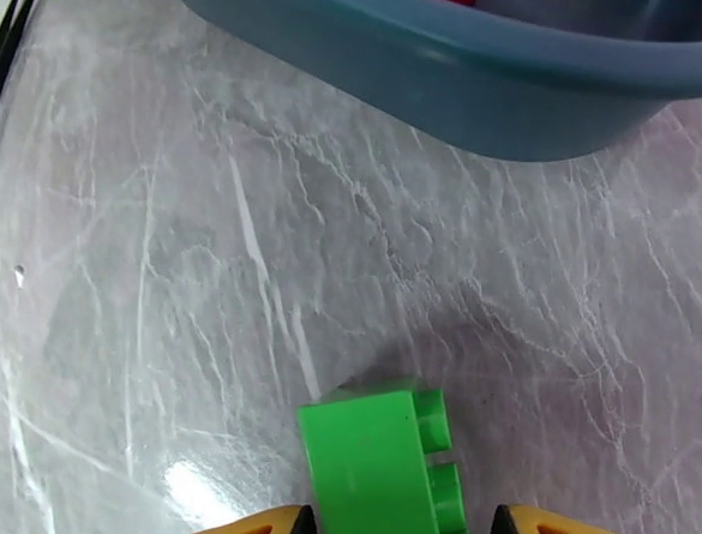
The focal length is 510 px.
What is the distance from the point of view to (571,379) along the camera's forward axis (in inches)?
4.02

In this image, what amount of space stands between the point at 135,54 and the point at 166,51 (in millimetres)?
12

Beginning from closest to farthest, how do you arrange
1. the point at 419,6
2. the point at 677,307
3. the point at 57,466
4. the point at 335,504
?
the point at 419,6 < the point at 335,504 < the point at 677,307 < the point at 57,466

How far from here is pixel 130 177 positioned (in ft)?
0.417

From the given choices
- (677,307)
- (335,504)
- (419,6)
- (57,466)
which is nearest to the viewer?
(419,6)

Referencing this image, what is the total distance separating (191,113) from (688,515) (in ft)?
0.541

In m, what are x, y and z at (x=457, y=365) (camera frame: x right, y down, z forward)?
(0.023, 0.021, 0.107)

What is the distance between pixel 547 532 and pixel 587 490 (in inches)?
1.21

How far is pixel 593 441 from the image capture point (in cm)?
9.9

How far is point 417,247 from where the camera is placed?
112 millimetres

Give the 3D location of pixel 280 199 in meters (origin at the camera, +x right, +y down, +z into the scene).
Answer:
(-0.017, -0.016, 0.118)

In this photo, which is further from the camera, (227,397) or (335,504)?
(227,397)

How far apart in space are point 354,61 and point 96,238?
88 millimetres

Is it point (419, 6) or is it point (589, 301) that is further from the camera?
point (589, 301)

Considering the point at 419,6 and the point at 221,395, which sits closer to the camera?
the point at 419,6

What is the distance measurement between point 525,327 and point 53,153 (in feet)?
0.470

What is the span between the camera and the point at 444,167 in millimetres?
113

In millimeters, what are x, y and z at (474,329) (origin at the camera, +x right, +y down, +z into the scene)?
(27, 13, 107)

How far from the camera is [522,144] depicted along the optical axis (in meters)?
0.092

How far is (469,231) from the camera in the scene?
0.361 feet

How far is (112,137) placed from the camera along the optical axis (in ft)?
0.427

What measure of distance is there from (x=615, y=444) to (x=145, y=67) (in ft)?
0.523

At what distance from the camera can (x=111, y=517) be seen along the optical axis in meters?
0.116
